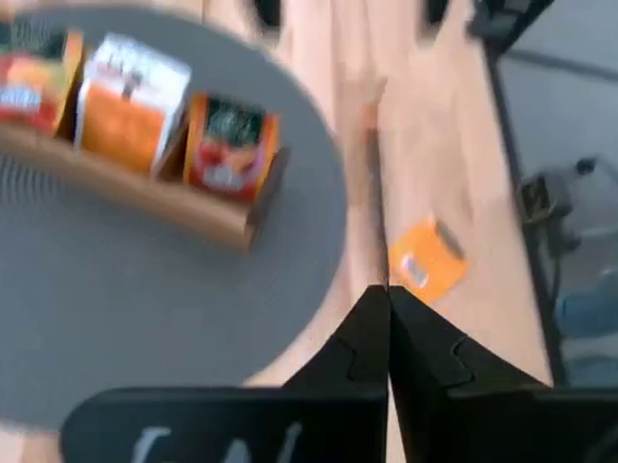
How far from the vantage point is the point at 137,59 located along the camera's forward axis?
1.019 ft

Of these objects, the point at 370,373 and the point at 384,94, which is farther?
the point at 384,94

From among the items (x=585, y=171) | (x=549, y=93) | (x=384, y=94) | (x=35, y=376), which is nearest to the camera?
(x=35, y=376)

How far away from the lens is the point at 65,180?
1.140ft

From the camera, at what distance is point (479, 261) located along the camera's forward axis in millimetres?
405

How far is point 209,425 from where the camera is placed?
3.5 cm

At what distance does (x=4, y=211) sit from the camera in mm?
331

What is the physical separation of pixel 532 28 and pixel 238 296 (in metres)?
2.118

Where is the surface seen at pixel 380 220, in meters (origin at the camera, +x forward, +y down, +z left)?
(0.396, -0.010, -0.069)

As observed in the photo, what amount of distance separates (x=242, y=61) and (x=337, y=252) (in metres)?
0.215

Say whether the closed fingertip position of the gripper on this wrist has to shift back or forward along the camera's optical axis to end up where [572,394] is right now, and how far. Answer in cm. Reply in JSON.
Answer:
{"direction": "back", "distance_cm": 7.4}

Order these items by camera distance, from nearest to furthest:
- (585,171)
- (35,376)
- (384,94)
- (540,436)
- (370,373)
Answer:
(540,436), (370,373), (35,376), (384,94), (585,171)

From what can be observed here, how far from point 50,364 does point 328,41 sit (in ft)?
1.290

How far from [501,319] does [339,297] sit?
165mm

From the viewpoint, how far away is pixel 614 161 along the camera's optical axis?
1669mm

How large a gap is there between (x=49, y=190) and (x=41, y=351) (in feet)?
0.401

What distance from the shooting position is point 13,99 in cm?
30.0

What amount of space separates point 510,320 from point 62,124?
413 mm

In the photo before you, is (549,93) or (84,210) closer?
(84,210)

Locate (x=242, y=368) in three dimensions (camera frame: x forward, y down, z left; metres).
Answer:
(0.326, 0.106, 0.050)

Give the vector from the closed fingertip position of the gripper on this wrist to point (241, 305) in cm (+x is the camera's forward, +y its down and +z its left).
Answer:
(23.5, 4.0, 7.4)

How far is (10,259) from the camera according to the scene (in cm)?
32.1

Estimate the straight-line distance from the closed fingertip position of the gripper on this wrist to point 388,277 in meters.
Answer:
0.276

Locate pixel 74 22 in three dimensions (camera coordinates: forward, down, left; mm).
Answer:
(398, -189, 211)

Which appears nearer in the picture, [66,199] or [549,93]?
[66,199]

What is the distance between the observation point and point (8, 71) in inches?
11.95

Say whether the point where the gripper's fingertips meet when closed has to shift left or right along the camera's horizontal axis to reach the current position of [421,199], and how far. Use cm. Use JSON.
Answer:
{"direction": "right", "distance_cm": 9.4}
